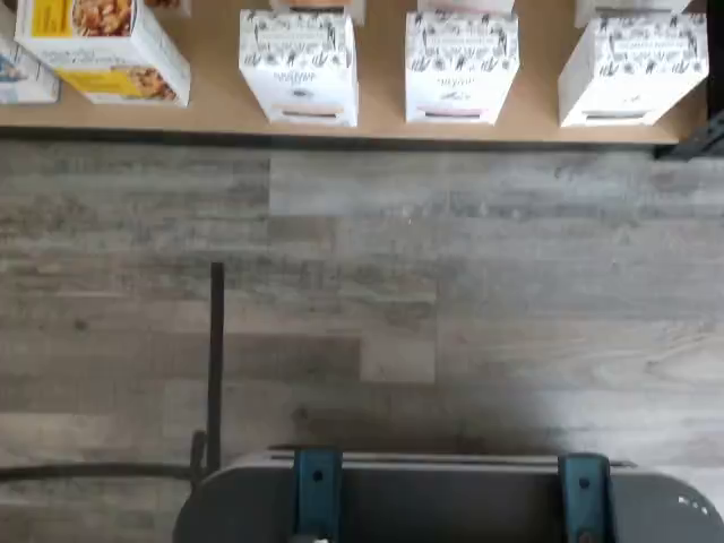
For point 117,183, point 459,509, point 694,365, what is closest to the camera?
point 459,509

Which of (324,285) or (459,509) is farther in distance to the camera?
(324,285)

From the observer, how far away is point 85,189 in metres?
1.008

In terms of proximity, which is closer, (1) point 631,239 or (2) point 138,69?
(2) point 138,69

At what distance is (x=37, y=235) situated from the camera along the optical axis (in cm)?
100.5

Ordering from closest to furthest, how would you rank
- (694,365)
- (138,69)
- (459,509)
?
(459,509), (138,69), (694,365)

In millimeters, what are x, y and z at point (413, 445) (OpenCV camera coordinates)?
(58, 222, 941)

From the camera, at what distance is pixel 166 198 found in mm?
1001

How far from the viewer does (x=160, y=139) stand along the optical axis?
3.258ft

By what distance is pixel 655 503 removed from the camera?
0.618 meters

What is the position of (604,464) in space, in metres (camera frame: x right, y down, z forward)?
(0.202, 0.156, 0.595)

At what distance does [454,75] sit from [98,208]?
22.29 inches

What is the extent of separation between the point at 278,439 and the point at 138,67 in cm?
51.3

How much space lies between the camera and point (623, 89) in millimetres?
770

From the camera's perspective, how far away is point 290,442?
0.950 m

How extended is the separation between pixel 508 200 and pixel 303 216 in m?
0.295

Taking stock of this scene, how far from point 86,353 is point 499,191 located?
63.5 centimetres

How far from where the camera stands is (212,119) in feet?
3.063

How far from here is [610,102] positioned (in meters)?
0.807

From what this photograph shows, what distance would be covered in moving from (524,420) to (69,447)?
638 millimetres

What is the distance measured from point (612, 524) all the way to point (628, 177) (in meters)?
0.550

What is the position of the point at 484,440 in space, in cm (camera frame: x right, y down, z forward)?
(15.5, 21.5, 93.8)
